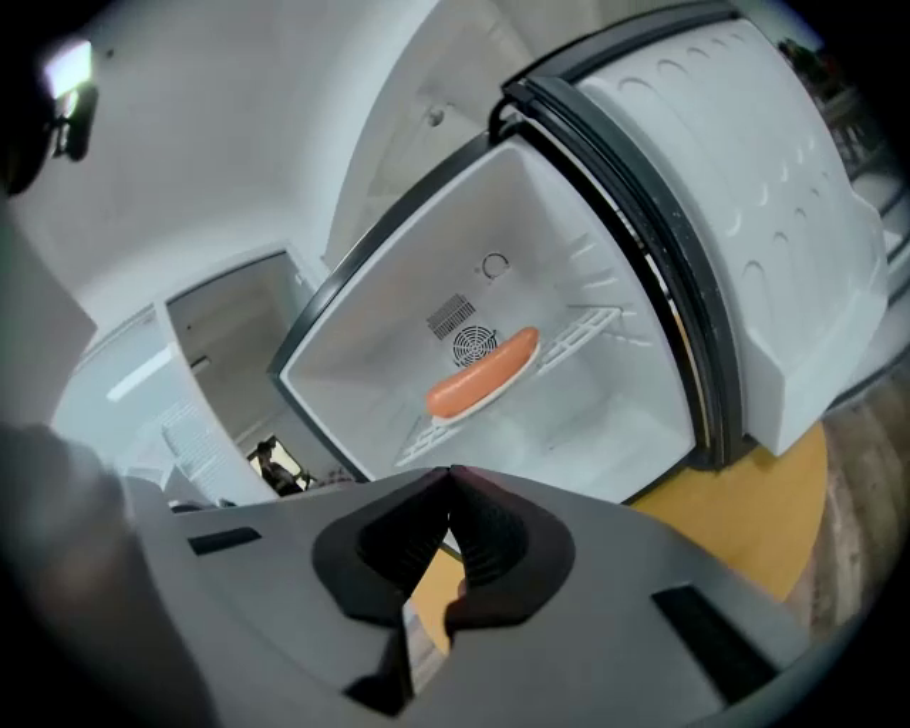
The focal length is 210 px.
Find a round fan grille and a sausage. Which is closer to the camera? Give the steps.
Round fan grille: at (475, 341), depth ≈ 38.9 cm
Sausage: at (465, 387), depth ≈ 25.4 cm
Comparison: 25.4 < 38.9
Answer: sausage
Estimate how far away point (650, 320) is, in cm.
16.2
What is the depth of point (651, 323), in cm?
16.3
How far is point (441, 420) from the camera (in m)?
0.264
